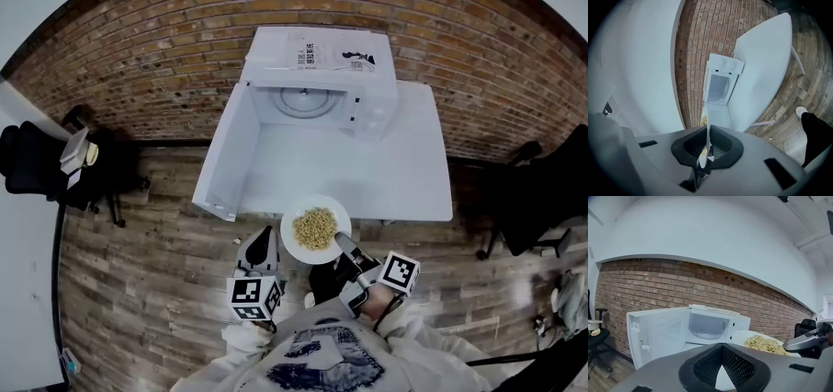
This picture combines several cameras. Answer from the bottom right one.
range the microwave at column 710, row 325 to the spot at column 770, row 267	100.1 cm.
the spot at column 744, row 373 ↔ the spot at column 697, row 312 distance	44.9 cm.
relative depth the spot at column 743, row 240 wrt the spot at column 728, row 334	28.3 cm.
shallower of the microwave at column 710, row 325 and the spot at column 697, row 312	The spot at column 697, row 312.
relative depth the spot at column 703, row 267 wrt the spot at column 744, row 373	78.4 cm.
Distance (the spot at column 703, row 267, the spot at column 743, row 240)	56.7 cm.
